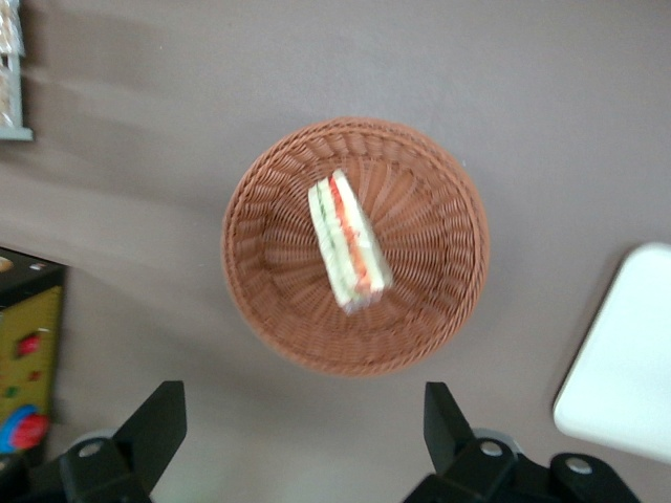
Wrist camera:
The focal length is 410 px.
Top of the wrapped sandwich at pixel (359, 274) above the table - 13.3 centimetres
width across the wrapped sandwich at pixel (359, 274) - 5.6 centimetres
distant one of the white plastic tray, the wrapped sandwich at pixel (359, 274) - the white plastic tray
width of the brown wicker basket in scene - 29.2 centimetres
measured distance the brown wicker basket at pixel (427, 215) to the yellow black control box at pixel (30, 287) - 46.6 centimetres
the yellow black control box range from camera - 46.7 centimetres
